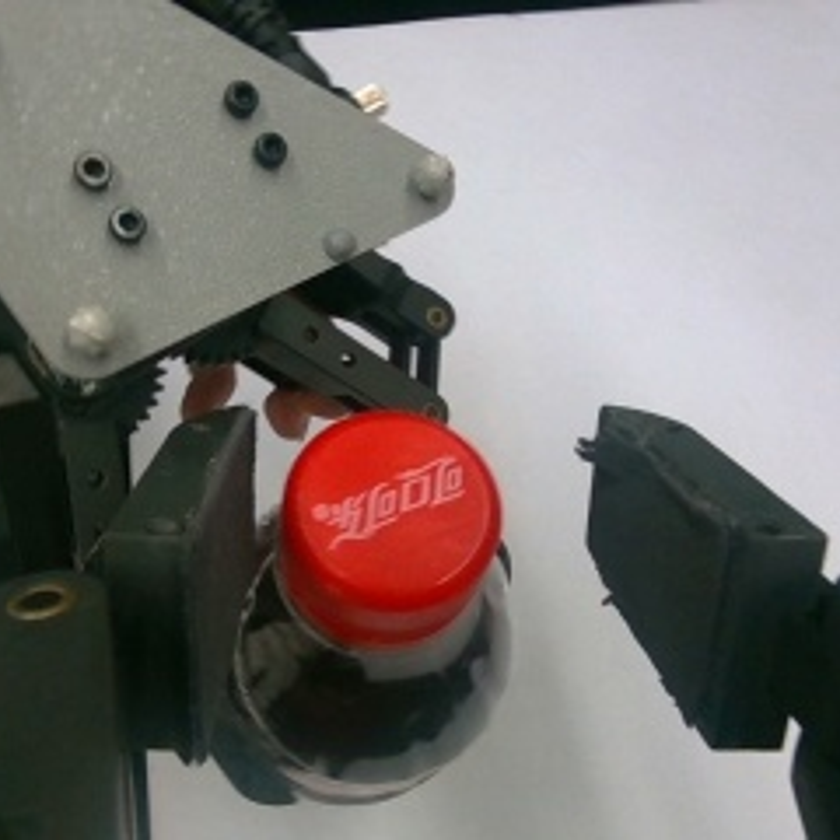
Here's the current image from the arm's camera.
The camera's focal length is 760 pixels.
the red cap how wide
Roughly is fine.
about 3 cm
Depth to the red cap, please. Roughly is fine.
about 11 cm
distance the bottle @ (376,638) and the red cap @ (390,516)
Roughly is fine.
about 2 cm
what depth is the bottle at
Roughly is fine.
about 11 cm
